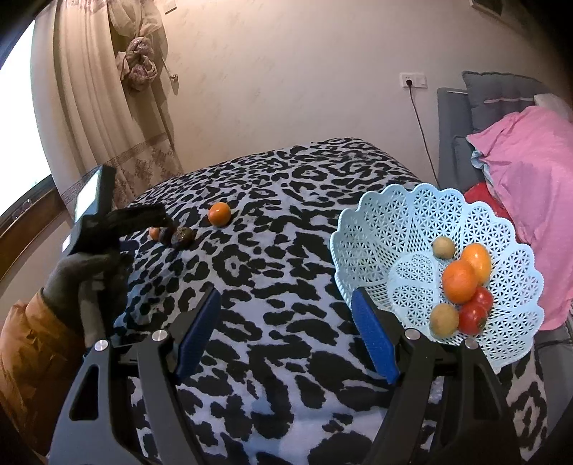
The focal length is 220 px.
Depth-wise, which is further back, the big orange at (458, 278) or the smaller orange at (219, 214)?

the smaller orange

